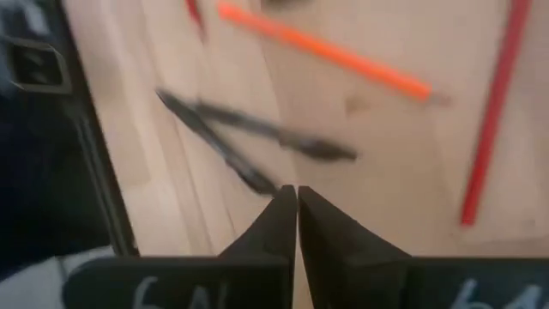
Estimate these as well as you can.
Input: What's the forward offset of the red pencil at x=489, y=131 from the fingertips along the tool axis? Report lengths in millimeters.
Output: The red pencil at x=489, y=131 is 61mm ahead.
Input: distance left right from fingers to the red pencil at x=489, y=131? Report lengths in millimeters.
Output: Looks like 117mm to the right.
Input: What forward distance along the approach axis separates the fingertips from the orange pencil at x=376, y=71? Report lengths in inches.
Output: 3.5in along the approach axis.
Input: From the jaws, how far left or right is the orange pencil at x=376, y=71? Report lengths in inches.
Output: Around 2.2in to the right.
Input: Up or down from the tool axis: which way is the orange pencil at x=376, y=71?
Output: The gripper should go up.
